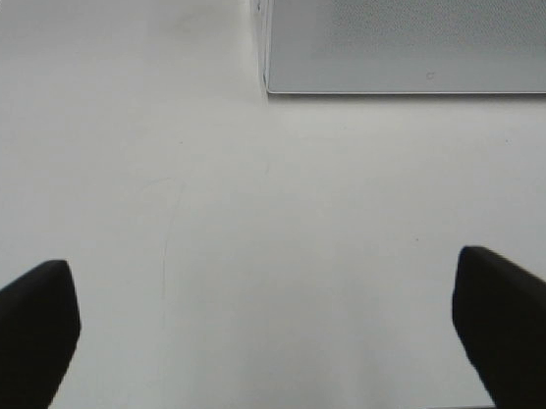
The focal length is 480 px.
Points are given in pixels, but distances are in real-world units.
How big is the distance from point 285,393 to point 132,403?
105 millimetres

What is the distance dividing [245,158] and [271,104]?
86 millimetres

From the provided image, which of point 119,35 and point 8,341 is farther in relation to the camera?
point 119,35

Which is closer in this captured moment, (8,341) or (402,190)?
(8,341)

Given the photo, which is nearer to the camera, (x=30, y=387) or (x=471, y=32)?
(x=30, y=387)

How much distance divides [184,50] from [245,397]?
0.414 m

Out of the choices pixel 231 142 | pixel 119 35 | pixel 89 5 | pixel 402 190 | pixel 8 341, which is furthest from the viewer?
pixel 89 5

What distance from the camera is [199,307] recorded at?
383 mm

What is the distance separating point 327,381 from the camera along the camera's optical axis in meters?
0.354

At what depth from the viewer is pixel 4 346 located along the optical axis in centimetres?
9.2

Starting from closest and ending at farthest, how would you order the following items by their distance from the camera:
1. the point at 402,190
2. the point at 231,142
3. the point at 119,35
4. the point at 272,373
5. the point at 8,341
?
the point at 8,341, the point at 272,373, the point at 402,190, the point at 231,142, the point at 119,35

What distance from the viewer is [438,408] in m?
0.347

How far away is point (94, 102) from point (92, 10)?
0.189 m

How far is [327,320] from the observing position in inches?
15.04

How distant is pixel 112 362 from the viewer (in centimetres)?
35.4

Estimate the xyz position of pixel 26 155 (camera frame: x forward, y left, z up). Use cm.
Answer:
(47.2, 24.1, 4.8)

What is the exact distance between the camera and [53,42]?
0.585m

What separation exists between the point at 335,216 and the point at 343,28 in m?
0.183

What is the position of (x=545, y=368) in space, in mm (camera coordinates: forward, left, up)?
(90, -49, -29)

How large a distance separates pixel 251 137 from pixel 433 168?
0.185 metres

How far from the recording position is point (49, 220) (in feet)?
1.398

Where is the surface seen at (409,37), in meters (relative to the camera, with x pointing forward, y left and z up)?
(0.479, -0.135, 0.166)

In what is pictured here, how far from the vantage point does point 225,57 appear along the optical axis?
22.92 inches
